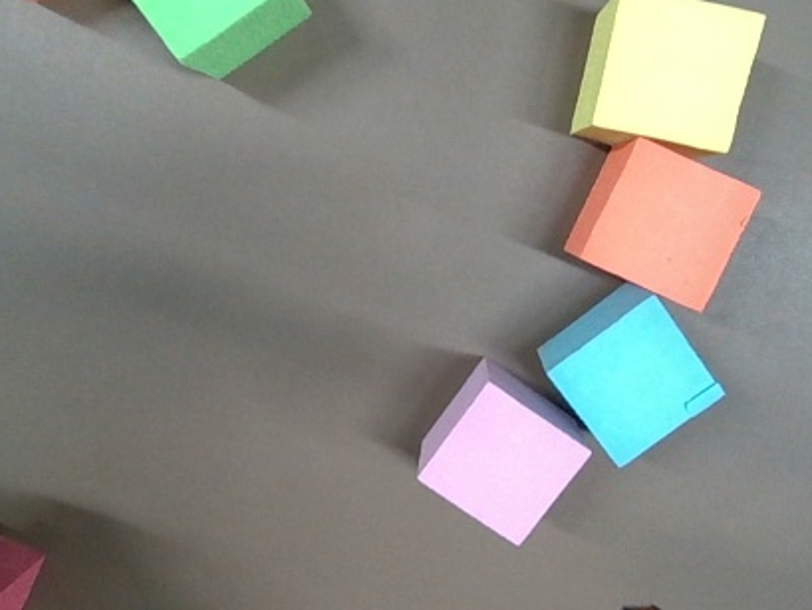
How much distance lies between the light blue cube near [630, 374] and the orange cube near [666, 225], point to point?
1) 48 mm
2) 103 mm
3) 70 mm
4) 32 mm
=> 3
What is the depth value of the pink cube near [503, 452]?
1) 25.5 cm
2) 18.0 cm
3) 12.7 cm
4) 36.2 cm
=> 4
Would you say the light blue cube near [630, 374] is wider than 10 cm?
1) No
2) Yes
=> 1
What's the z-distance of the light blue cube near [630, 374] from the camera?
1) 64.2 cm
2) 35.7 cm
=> 2
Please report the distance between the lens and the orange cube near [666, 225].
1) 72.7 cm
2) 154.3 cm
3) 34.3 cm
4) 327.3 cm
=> 3
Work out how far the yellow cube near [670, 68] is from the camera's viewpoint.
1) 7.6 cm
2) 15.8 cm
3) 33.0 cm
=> 3
